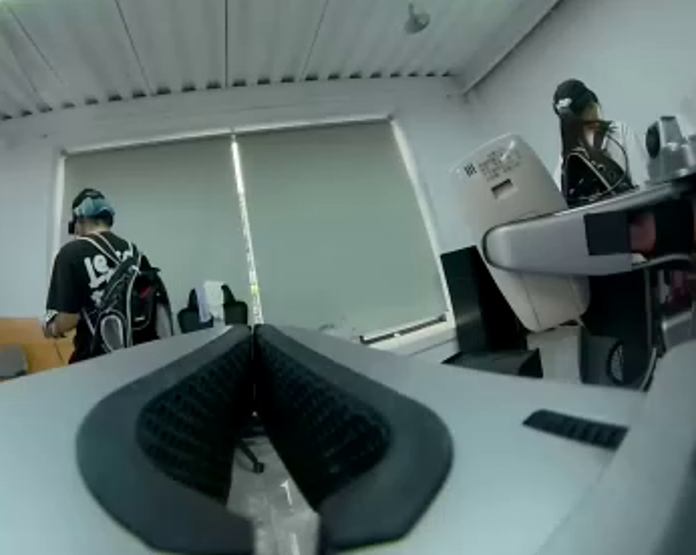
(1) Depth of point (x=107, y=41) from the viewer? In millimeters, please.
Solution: 1281 millimeters
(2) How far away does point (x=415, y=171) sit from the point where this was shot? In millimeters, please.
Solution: 3364 millimeters
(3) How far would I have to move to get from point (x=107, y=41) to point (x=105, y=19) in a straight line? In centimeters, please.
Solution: 21.9 centimeters
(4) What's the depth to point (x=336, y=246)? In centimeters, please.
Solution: 305.0 centimeters
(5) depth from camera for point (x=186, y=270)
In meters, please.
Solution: 2.476 meters
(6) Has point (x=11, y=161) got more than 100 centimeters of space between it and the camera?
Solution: Yep
